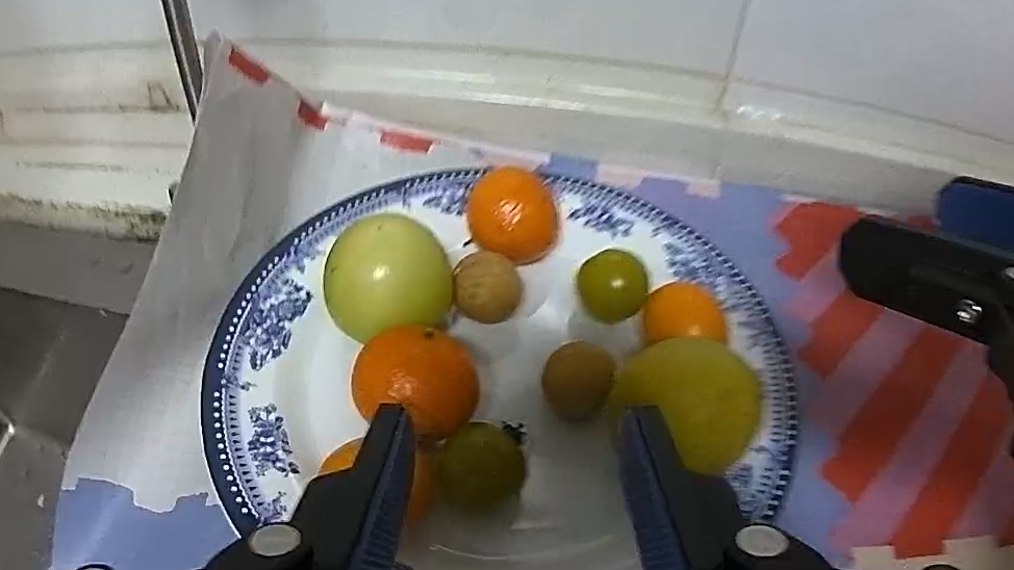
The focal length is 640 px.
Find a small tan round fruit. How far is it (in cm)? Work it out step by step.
Pixel: (579, 371)
Opposite edges: (558, 415), (594, 344)
Span in the image = sqrt((594 - 558)**2 + (415 - 344)**2) = 80 px
True span ~ 2.8 cm
Distance = focal length * true span / span in the image = 640 * 2.8 / 80 = 22.4 cm
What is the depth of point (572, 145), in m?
0.316
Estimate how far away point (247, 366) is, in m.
0.221
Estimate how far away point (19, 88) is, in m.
0.323
